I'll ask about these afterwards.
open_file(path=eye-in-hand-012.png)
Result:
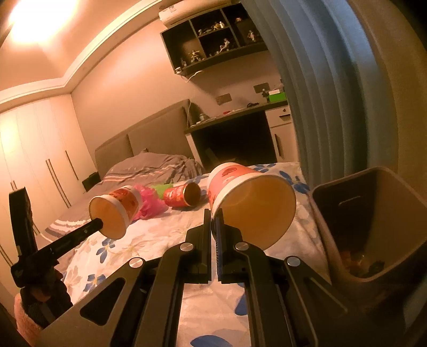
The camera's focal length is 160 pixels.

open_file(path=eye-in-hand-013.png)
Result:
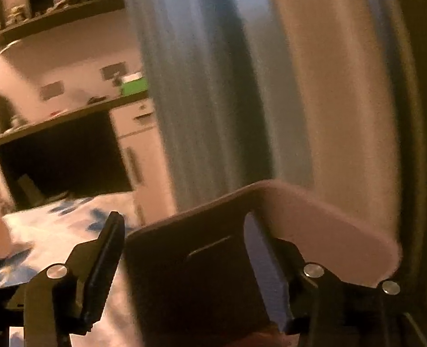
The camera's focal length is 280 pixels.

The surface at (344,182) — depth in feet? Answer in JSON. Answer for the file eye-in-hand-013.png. {"value_ft": 1.1}
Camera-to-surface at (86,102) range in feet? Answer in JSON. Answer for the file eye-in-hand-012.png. {"value_ft": 6.7}
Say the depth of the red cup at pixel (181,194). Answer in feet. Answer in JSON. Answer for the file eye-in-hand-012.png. {"value_ft": 1.3}
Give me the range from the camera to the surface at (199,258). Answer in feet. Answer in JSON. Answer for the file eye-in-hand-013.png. {"value_ft": 1.2}
